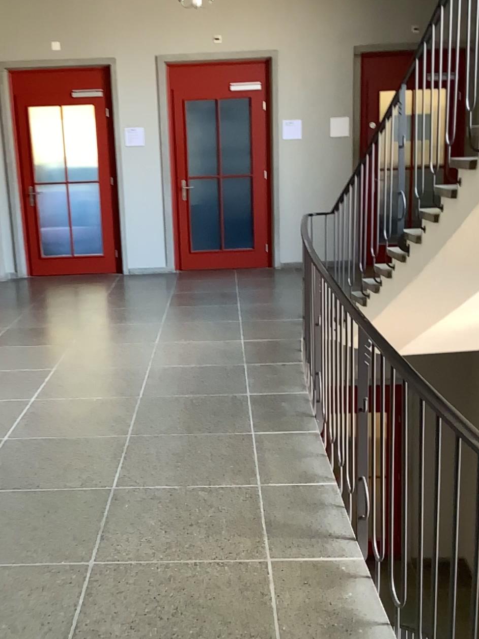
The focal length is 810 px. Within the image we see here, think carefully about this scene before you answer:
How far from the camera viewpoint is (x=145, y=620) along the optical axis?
2.76 metres

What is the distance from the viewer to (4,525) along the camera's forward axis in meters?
3.43

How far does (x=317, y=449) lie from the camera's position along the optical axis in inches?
166

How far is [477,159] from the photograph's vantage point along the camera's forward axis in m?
3.91

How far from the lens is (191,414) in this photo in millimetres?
4727

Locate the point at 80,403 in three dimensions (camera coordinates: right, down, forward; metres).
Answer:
(-0.98, 0.51, 4.94)

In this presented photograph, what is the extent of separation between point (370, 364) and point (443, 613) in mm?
1048

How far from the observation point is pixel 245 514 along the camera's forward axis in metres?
3.54

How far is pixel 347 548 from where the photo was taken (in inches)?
128

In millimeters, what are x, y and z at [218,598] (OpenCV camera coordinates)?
(-77, 994, 2905)

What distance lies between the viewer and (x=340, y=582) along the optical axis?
3001 millimetres

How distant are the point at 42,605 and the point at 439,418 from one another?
61.9 inches

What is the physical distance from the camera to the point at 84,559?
315 centimetres

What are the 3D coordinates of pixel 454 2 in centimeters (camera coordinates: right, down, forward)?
(109, -161, 418)
